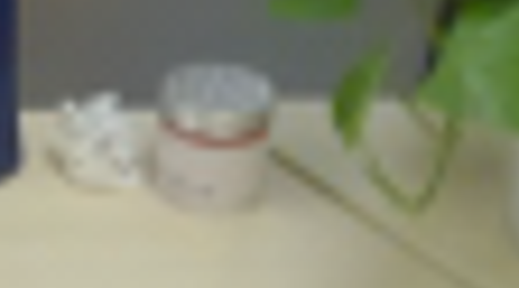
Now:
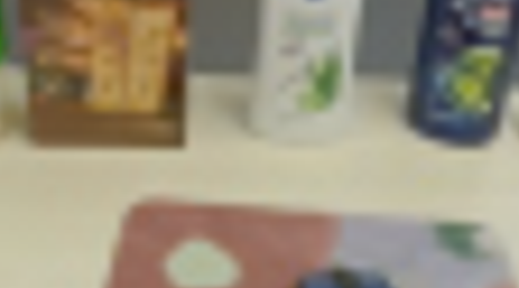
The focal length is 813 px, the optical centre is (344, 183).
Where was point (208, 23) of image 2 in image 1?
out of view
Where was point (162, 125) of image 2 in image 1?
out of view
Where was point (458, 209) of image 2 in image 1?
out of view
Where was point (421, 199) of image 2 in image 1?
out of view
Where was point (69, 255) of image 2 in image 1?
out of view
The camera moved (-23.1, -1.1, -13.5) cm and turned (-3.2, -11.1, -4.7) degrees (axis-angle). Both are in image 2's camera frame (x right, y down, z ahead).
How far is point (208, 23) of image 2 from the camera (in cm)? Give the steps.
Same point in image 1: out of view, so can't triangulate
Depth by eye ≈ 77.6 cm
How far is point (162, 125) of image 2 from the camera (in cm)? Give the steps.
Same point in image 1: out of view, so can't triangulate
Depth by eye ≈ 58.6 cm
